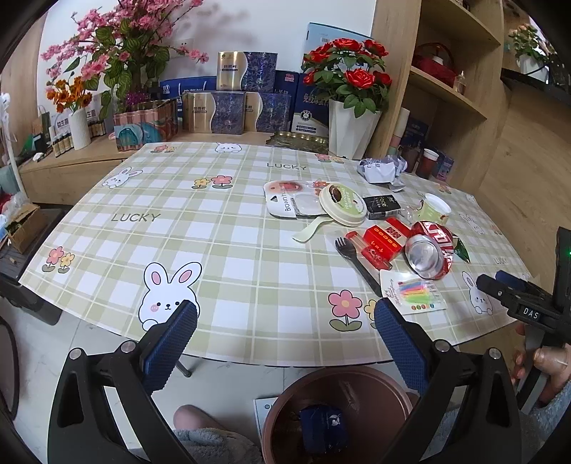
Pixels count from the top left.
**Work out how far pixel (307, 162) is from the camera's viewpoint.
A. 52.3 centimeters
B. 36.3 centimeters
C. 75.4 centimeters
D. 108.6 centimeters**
A. 52.3 centimeters

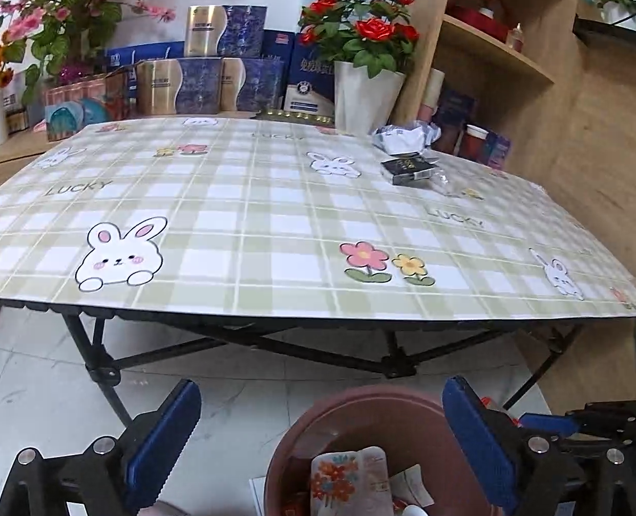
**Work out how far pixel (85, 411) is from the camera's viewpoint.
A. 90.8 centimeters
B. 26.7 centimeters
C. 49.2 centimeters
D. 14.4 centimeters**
C. 49.2 centimeters

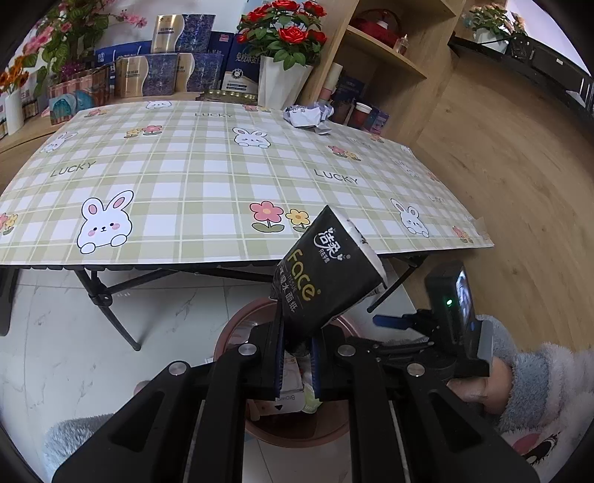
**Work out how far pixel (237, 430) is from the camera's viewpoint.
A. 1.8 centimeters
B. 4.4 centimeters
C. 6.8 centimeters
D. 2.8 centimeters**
B. 4.4 centimeters

